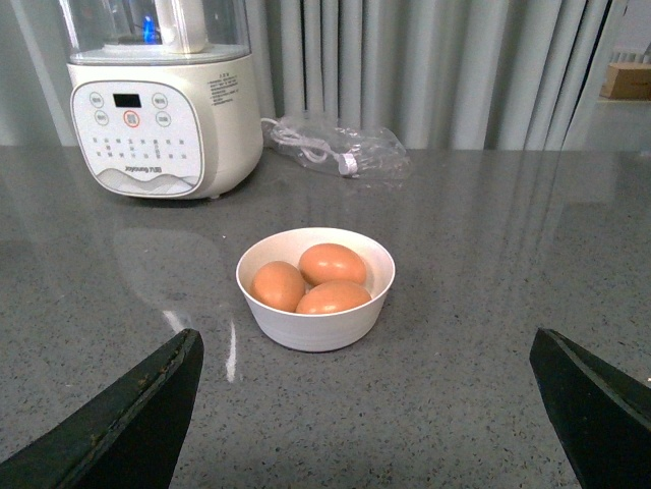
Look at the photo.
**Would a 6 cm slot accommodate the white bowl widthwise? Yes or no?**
No.

